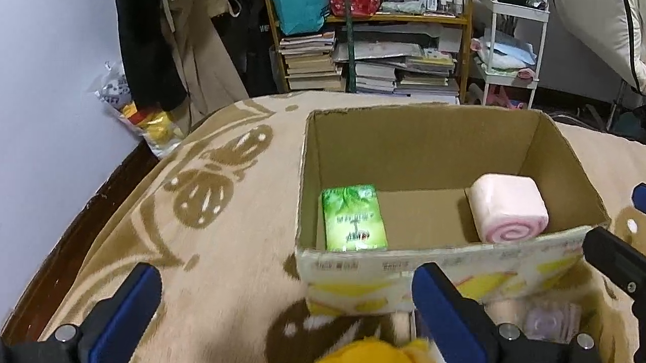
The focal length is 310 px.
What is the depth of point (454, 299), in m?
0.079
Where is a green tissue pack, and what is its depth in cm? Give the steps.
Position in the image: (354, 218)
Edges: (323, 222), (381, 216)
Size in pixels = √((381 - 323)² + (222 - 216)²) = 58 px
Physical size ≈ 5.3 cm
Distance from the camera = focal length × physical size / size in pixels = 310 × 5.3 / 58 = 28.3 cm
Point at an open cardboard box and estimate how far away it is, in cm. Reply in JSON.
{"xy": [439, 146], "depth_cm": 27.8}
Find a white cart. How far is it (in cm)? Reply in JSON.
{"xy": [515, 50], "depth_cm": 74.6}
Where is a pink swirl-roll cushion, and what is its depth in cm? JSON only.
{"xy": [508, 208], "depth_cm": 22.6}
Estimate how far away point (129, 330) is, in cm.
7.6
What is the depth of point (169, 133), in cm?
109.9
